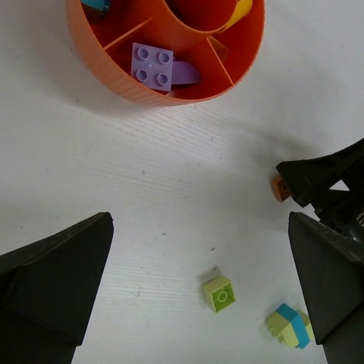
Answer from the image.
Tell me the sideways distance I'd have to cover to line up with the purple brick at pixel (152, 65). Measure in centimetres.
left: 3.7 cm

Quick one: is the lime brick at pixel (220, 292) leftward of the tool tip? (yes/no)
no

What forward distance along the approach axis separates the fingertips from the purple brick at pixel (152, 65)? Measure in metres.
around 0.131 m

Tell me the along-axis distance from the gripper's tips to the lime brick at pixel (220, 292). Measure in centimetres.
around 4.6 cm

